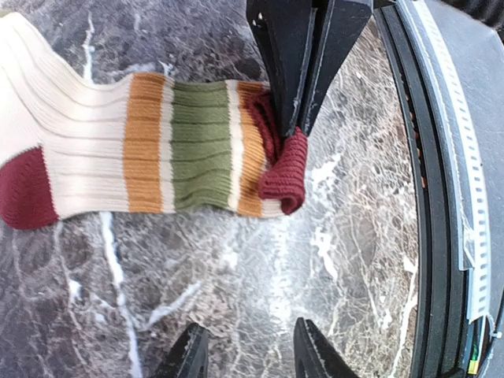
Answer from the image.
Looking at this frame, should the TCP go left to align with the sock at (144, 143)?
yes

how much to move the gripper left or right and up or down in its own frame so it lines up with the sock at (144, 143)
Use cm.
5.1 centimeters left, 5.8 centimeters up.

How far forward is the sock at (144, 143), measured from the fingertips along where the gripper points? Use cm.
5.8 centimeters forward.

